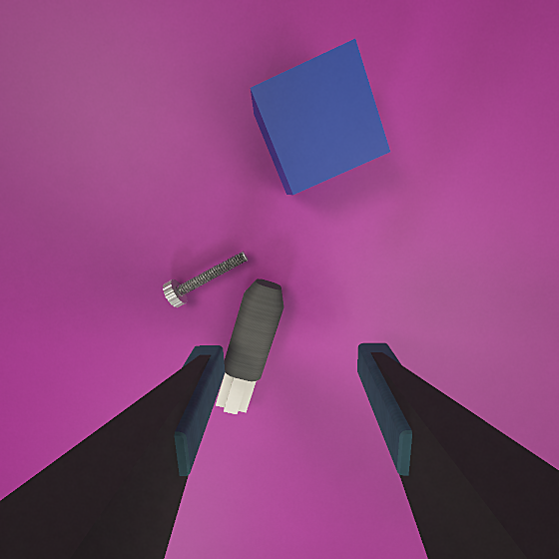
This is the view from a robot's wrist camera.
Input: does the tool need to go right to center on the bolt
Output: nope
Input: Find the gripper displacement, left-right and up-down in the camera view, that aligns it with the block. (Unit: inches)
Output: 0.3 inches to the right; 2.7 inches up
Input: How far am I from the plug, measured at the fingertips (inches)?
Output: 0.6 inches
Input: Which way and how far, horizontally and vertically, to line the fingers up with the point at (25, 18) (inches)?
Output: 3.1 inches to the left; 3.9 inches up
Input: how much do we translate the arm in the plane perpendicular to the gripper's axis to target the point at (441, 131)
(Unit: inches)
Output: 2.0 inches to the right; 2.8 inches up
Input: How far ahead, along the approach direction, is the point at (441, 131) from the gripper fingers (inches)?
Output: 1.0 inches
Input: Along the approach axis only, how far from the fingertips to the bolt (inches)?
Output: 0.5 inches
